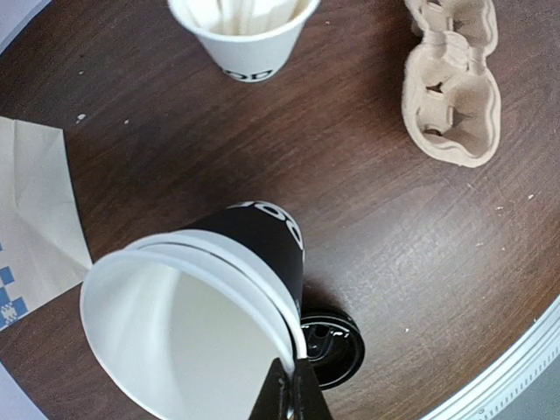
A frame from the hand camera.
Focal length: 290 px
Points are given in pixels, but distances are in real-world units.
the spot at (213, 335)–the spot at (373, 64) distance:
25.8 cm
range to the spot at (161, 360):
12.0 cm
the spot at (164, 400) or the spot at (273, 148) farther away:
the spot at (273, 148)
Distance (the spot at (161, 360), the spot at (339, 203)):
19.3 cm
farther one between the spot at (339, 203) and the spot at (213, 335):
the spot at (339, 203)
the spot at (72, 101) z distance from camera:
22.6 cm
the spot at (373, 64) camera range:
24.4 cm
